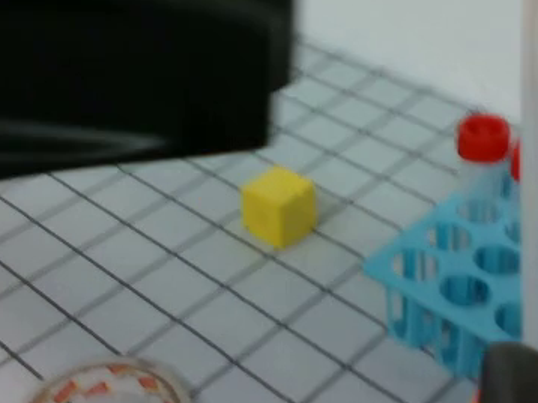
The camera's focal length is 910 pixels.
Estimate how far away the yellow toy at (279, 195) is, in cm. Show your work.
True size ≈ 5.2 cm
Edges: (279, 167), (279, 247)
Size in the image = 247 - 167 = 80 px
Depth = focal length · true size / size in the image = 910 · 5.2 / 80 = 59.1 cm
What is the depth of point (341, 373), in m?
0.500
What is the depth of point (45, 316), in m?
0.530
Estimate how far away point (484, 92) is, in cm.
73.1
